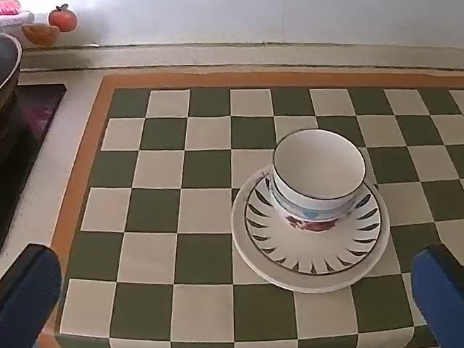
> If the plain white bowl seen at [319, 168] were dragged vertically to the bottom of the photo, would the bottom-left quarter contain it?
no
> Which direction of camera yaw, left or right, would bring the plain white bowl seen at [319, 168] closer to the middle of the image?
right
